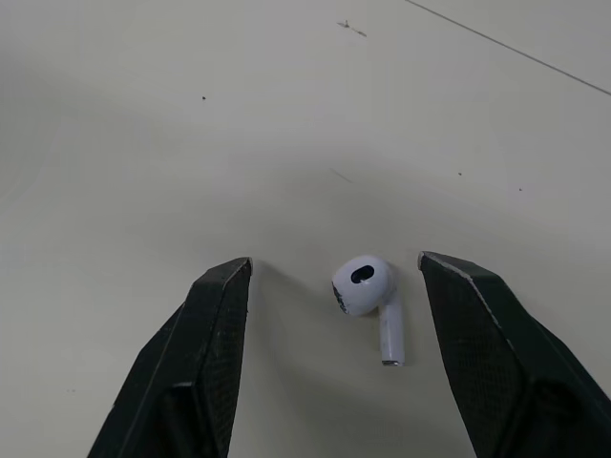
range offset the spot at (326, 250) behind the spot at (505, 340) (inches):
1.9
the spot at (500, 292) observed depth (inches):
2.8
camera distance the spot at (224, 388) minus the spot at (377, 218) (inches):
-1.7
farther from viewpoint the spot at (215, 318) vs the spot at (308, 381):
spot at (308, 381)
